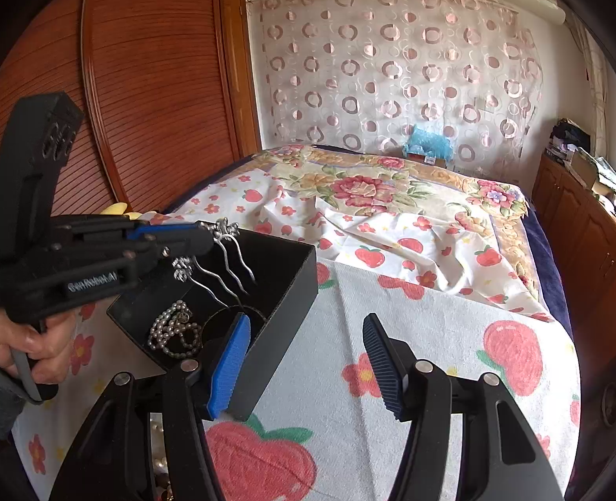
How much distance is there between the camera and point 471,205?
33.12 inches

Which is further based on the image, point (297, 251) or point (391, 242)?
point (391, 242)

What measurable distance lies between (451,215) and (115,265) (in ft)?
3.121

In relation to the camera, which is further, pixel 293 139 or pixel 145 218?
pixel 293 139

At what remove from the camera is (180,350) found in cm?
17.1

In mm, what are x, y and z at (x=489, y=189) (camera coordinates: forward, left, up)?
(892, -872, 299)

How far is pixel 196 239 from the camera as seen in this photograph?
0.152 m

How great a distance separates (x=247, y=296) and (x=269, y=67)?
222.1 centimetres

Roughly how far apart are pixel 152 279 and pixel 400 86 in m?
1.933

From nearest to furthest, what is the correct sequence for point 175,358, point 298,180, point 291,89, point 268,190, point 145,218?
point 175,358 < point 145,218 < point 268,190 < point 298,180 < point 291,89

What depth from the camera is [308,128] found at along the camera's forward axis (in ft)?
6.344

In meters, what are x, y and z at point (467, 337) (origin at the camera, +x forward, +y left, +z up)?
(0.163, -0.135, -0.073)

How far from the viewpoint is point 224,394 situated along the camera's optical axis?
0.241 feet

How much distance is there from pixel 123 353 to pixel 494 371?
13.14 inches

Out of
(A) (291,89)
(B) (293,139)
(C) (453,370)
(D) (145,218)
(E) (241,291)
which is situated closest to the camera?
(C) (453,370)

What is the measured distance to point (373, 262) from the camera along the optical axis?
599mm

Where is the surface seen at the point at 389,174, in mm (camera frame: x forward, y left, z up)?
(1057, -381, 357)

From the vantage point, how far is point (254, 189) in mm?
946

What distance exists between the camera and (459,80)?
1154mm

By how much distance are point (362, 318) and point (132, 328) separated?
0.202 metres

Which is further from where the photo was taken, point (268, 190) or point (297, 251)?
point (268, 190)

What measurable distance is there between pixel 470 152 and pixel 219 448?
204.8 cm

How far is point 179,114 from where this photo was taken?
2.724 ft
